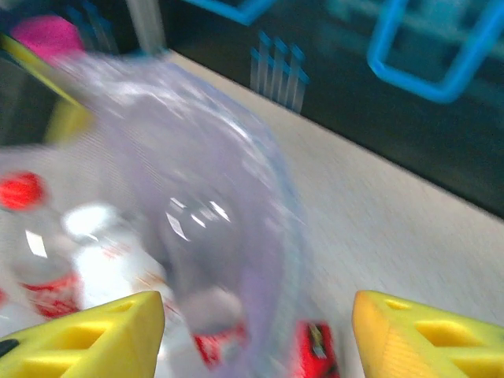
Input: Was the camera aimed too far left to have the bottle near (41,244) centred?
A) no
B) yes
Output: A
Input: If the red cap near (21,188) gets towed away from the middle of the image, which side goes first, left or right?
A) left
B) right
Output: A
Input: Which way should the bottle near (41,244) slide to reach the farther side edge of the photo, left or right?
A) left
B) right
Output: B
